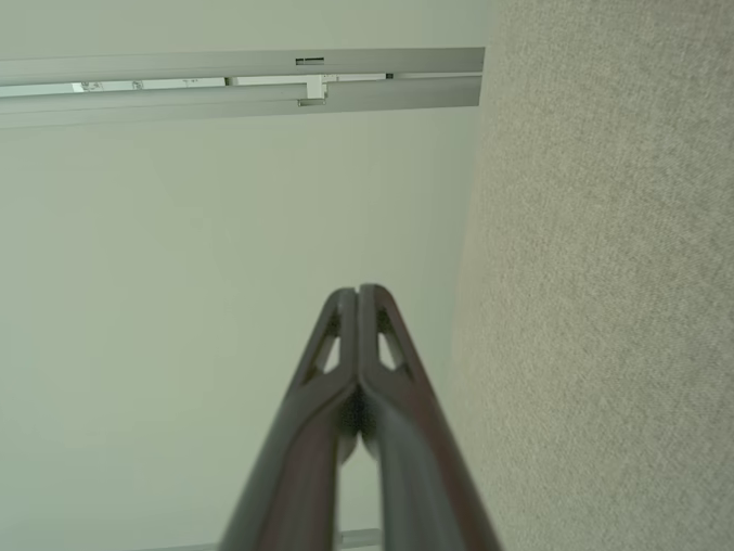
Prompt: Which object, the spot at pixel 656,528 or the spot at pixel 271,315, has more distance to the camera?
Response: spot at pixel 271,315

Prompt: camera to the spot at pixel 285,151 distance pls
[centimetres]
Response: 58

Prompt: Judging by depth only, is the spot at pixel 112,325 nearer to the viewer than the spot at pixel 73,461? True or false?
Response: true

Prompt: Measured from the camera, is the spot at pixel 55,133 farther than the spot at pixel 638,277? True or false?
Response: true

